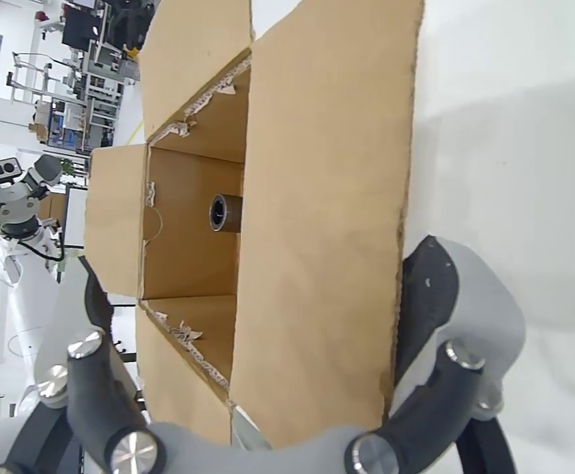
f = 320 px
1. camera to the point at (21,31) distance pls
About 4926 mm
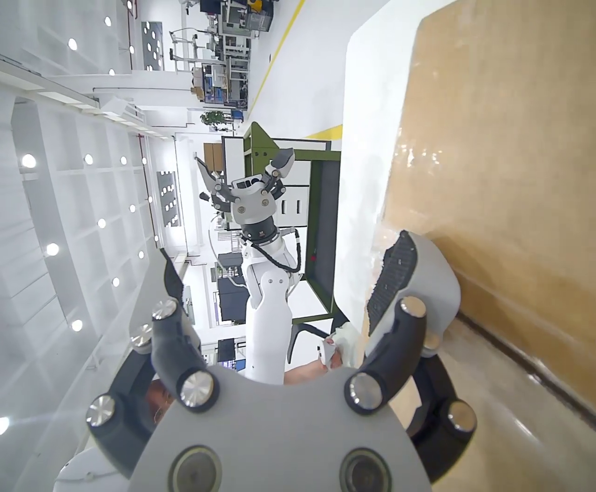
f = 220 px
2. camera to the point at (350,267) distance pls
About 504 mm
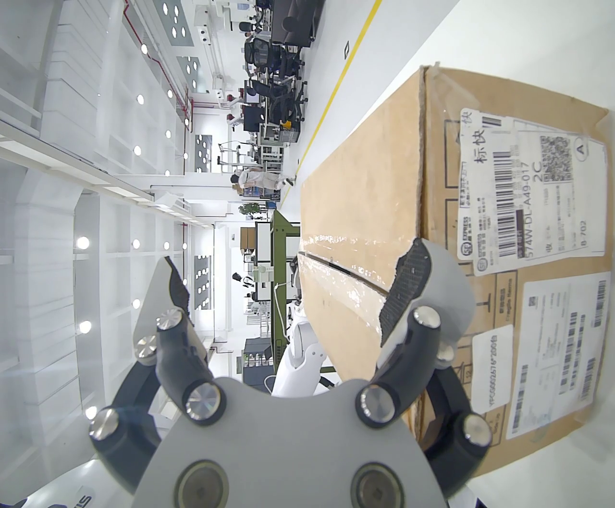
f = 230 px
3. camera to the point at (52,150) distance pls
About 3006 mm
